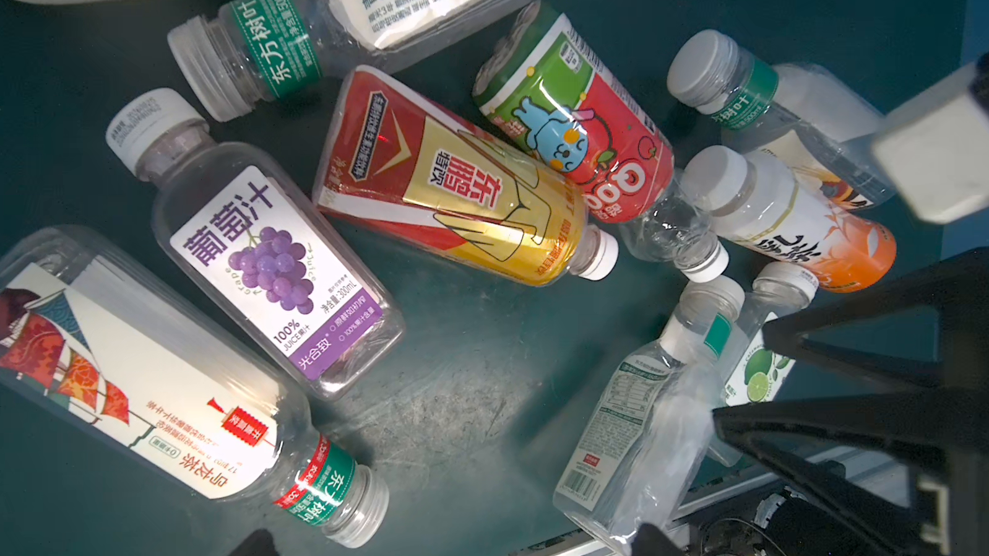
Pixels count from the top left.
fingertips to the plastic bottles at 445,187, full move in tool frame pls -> 0.4 centimeters to the left; 3.7 centimeters up; 14.3 centimeters forward.
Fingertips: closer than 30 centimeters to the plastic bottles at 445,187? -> Yes.
